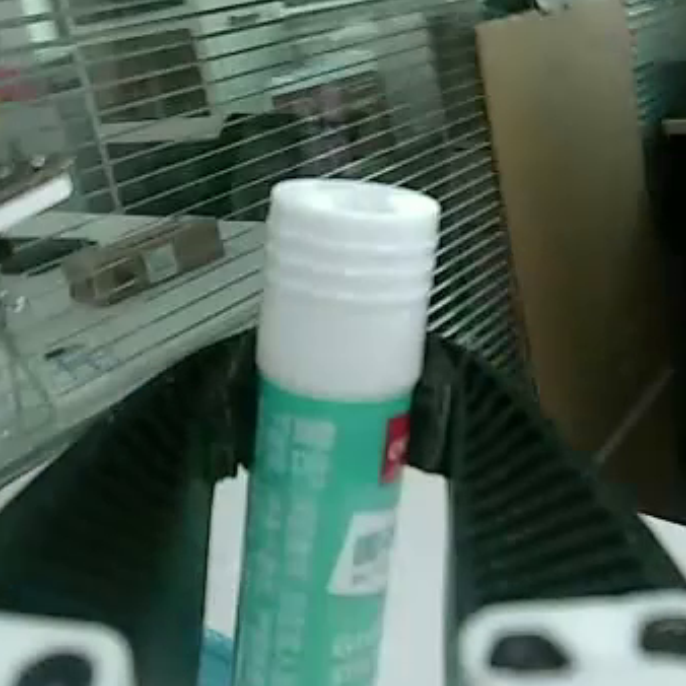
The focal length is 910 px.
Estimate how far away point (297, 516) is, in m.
0.120
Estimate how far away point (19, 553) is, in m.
0.087
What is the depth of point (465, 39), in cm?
125.2
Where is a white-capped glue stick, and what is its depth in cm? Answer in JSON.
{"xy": [341, 408], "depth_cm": 11.7}
